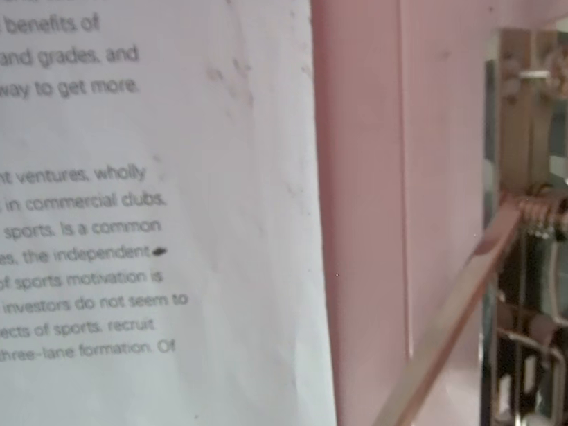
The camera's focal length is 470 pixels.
In three-dimensional space, how far apart are the surface at [161, 37] and the surface at [379, 121]? Measure in meters. Number only. 0.048
In three-dimensional space, how far apart are the surface at [226, 334] and the surface at [15, 344]? Measure in meters. Number only. 0.051
In three-dimensional space, how far apart are the surface at [221, 120] and the surface at [362, 409]? Measure in meters. Number only. 0.074
What's the z-distance of the surface at [15, 344] from the camera? Measure in meters. Number only. 0.127
what depth is the surface at [161, 37] at
Measure in meters. Number only. 0.105
What's the distance from my viewpoint to the surface at [362, 409]? Measure in meters. Number only. 0.115
Please tell me the depth of the surface at [221, 120] as seen from the camera. Measure in meters. Number only. 0.107
